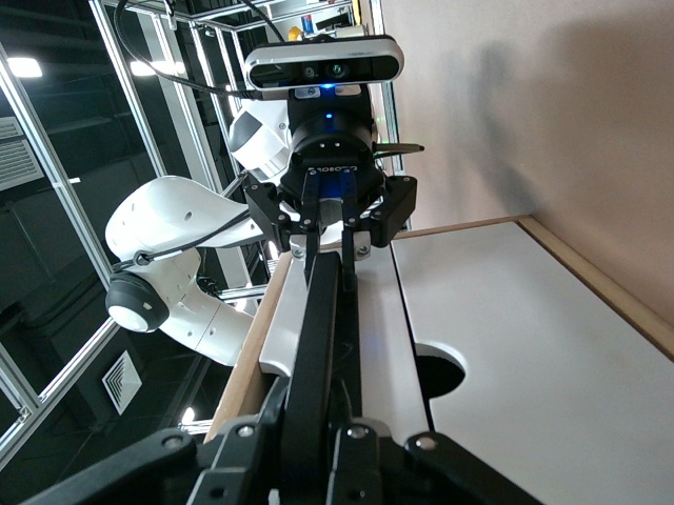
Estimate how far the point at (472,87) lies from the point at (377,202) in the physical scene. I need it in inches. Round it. 8 inches
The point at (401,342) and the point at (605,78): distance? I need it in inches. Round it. 7 inches
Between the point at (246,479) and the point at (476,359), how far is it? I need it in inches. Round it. 5 inches
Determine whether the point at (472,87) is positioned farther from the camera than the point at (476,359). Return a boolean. true
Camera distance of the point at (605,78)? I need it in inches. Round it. 8 inches
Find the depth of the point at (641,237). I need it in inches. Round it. 8 inches
